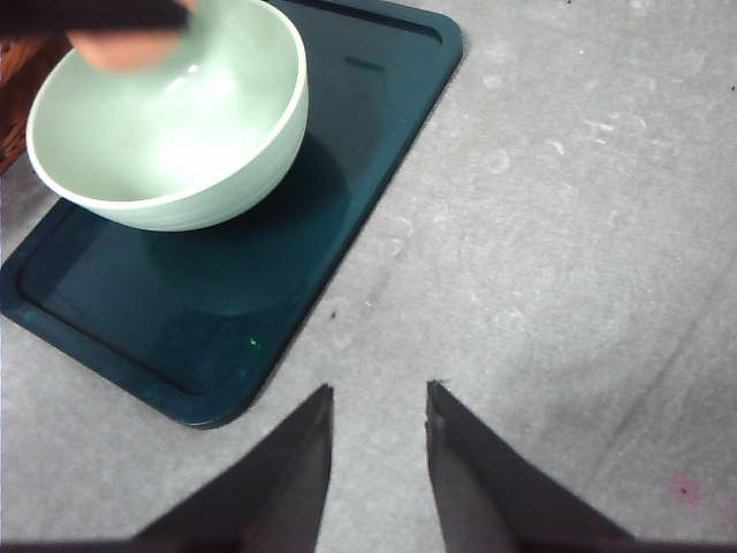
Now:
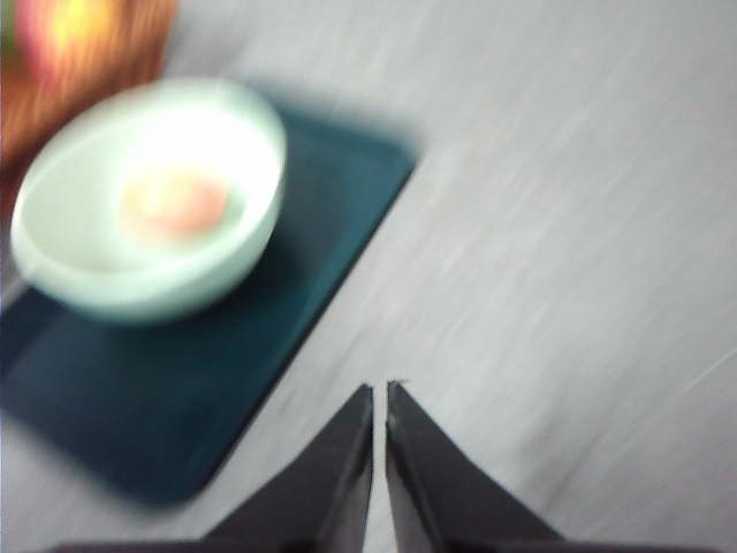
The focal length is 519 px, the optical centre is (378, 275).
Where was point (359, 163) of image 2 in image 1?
[401, 51]
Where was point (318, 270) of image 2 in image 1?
[358, 177]
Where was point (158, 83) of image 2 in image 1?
out of view
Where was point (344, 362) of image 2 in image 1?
[389, 276]
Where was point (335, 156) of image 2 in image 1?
[374, 45]
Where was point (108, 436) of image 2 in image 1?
[153, 353]
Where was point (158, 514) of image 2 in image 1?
[207, 429]
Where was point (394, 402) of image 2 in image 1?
on the gripper
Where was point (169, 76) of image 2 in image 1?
out of view
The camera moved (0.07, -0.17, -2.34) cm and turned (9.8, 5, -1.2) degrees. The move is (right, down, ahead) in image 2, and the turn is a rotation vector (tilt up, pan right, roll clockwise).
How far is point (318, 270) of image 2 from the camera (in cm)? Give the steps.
In image 1: (358, 177)
Lens distortion: small
With the camera's turn undone = (358, 177) rotated by (-9.8, -5, 1.2) degrees = (314, 266)
Parallax in x = 314 − 318 = -4 px, too small to triangulate
Depth by eye ≈ 30.7 cm
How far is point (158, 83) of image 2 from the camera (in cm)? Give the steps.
In image 1: out of view, so can't triangulate
Depth by eye ≈ 42.7 cm
